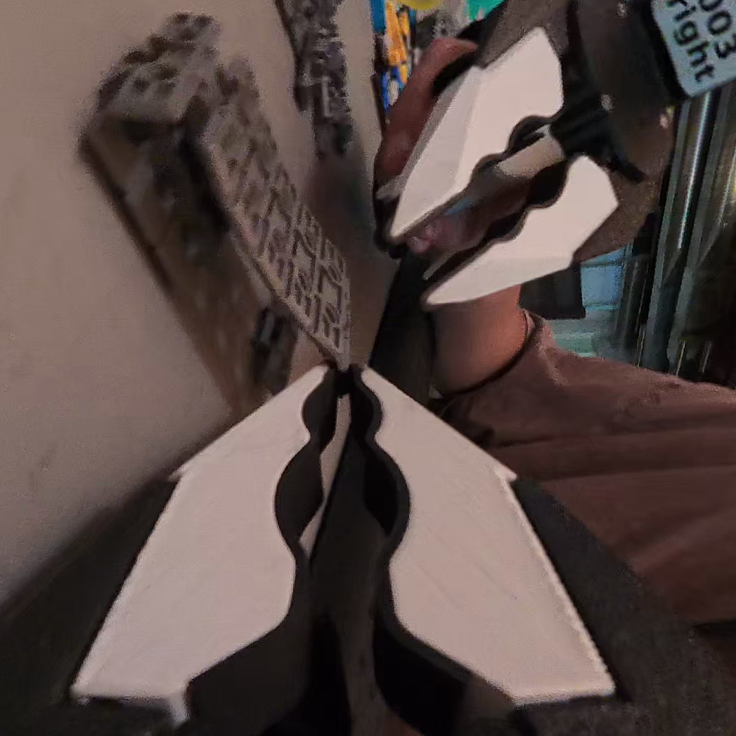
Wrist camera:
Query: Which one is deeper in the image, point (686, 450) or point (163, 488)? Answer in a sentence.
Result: In terms of distance to the camera, between point (163, 488) and point (686, 450) the larger belongs to point (686, 450).
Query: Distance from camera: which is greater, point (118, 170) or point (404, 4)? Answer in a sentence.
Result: Comparing point (404, 4) and point (118, 170), the more distant object is point (404, 4).
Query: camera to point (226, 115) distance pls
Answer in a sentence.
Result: Judging by eye, point (226, 115) is 11.1 centimetres from the camera.
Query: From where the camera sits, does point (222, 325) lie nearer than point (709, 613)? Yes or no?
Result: Yes
